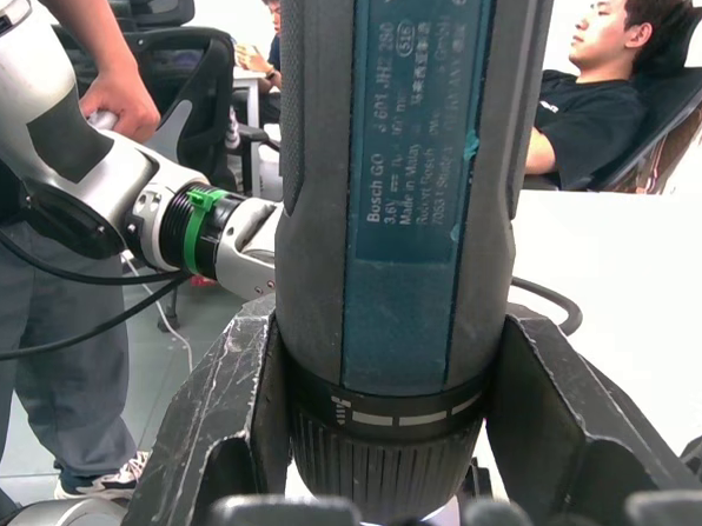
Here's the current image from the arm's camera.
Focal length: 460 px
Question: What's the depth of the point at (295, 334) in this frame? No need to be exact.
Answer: 7 cm from the camera.

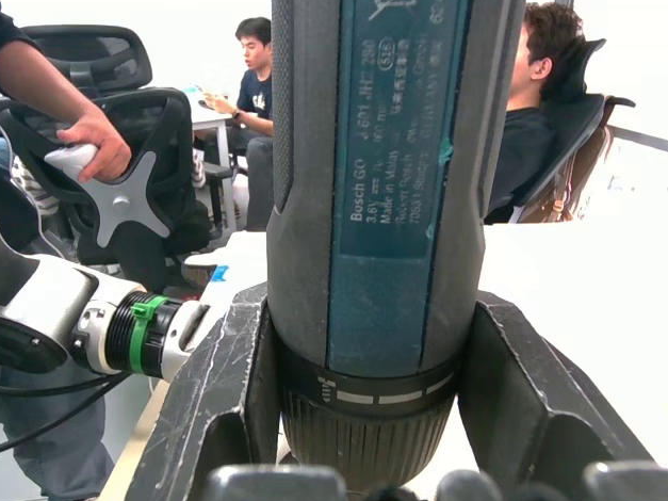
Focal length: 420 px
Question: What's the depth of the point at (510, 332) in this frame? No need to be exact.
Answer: 7 cm from the camera.

